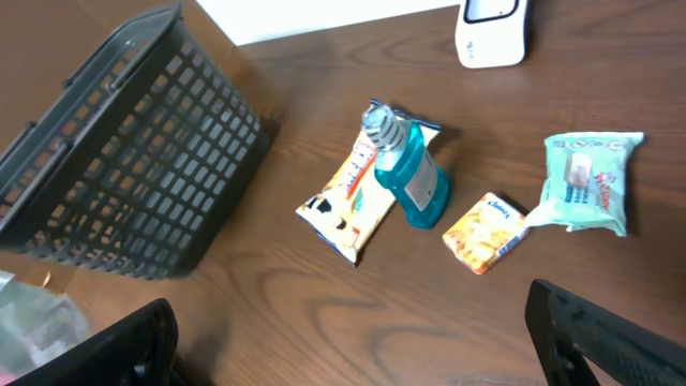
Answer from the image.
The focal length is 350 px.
Pixel column 587, row 195 lies at roughly 31.8 cm from the camera.
The distance separating pixel column 587, row 195 and pixel column 518, row 243 is roughly 8.0 cm.
Seen from the camera, pixel column 83, row 28 lies further off than pixel column 202, row 242 by about 15.2 cm.
A string stretched from pixel column 468, row 207 to pixel column 83, row 28 would measure 88.6 cm.
